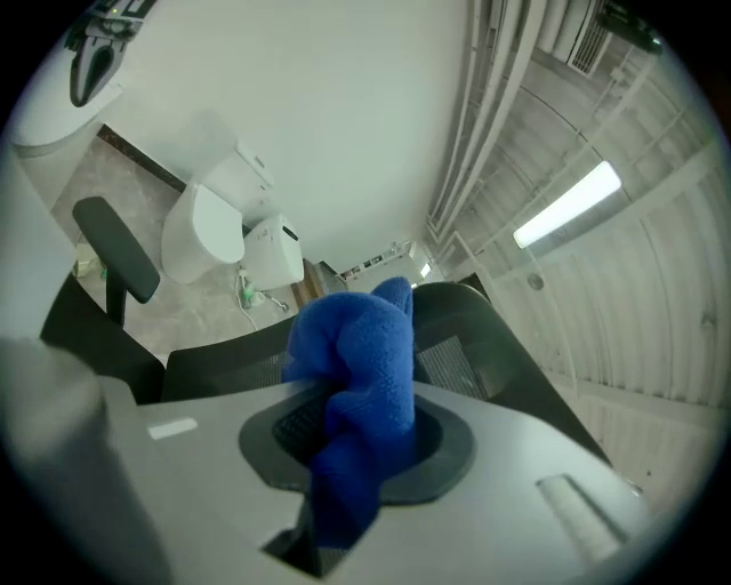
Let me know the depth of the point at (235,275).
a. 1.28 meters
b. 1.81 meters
a. 1.28 meters
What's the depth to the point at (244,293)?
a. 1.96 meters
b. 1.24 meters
b. 1.24 meters
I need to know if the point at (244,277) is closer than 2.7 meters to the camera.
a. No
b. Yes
b. Yes
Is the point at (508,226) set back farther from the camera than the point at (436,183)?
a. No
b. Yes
a. No
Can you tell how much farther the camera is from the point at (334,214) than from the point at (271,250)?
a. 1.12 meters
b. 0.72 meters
b. 0.72 meters
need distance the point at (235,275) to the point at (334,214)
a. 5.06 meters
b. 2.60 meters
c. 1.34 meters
c. 1.34 meters
